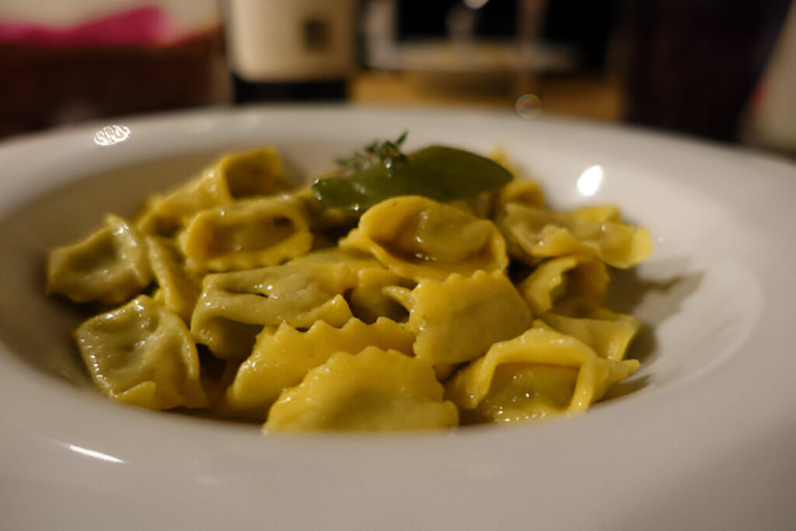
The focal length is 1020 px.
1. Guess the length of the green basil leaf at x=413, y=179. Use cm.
4.7 centimeters
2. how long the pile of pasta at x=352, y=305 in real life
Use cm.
13.6 centimeters
